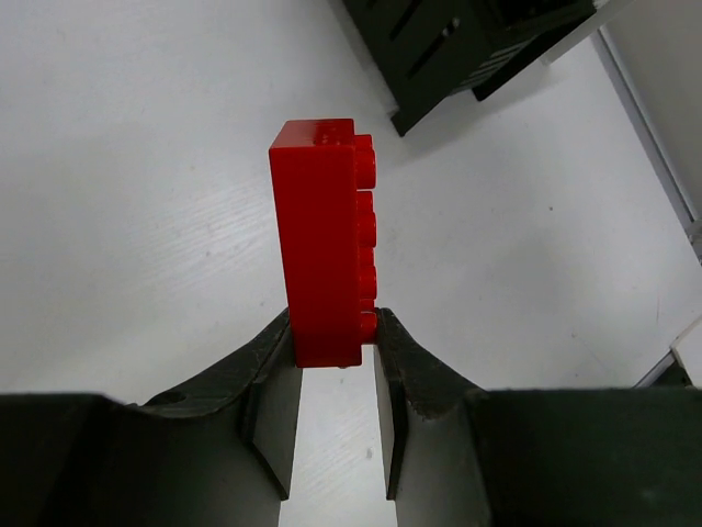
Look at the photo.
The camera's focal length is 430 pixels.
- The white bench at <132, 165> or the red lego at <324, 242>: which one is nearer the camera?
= red lego
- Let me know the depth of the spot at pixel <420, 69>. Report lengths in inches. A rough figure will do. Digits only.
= 13
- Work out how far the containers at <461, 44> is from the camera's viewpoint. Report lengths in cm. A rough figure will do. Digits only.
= 28
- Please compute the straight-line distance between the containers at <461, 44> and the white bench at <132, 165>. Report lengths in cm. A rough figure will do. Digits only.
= 24
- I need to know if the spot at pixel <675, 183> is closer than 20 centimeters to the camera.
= no
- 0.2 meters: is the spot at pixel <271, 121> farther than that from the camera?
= yes
